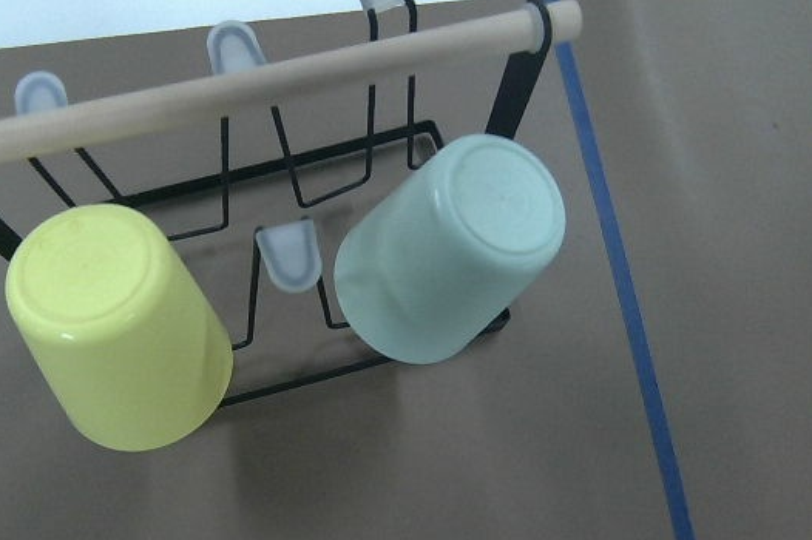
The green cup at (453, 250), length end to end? 9.5 centimeters
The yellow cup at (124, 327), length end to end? 9.5 centimeters
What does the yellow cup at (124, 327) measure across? 6.1 centimeters
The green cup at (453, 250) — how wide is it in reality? 5.9 centimeters
